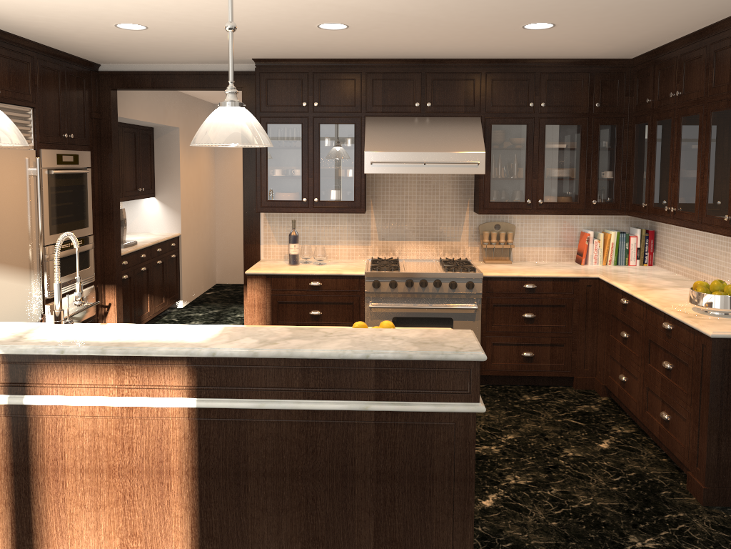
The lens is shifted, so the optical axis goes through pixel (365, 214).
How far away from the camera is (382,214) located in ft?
18.0

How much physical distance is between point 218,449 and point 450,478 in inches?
32.9

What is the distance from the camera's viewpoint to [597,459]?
375 centimetres

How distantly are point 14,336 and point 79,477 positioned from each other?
0.57 m

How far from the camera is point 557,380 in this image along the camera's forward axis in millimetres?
5001

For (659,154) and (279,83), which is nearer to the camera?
(659,154)

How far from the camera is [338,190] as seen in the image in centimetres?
519

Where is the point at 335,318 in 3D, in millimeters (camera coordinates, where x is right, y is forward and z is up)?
(-234, 4971, -816)

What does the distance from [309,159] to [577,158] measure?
7.16ft

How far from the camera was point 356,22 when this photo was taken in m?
3.79

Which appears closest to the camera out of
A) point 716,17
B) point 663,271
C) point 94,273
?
point 716,17

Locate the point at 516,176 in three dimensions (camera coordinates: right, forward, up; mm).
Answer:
(1231, 5139, 309)

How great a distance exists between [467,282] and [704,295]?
1.72 m

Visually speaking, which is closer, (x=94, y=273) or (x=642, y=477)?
(x=642, y=477)

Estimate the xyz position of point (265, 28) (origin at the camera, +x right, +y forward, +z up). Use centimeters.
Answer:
(-63, 399, 117)

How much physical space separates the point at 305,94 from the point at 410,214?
1359mm

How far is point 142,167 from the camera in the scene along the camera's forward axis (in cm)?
716

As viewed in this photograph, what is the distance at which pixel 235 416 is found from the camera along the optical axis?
225cm

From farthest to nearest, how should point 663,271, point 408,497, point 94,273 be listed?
point 94,273
point 663,271
point 408,497

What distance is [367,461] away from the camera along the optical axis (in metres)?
2.25

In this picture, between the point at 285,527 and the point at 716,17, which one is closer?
the point at 285,527

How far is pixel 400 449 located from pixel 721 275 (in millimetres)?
3061

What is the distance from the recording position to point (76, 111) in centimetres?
509
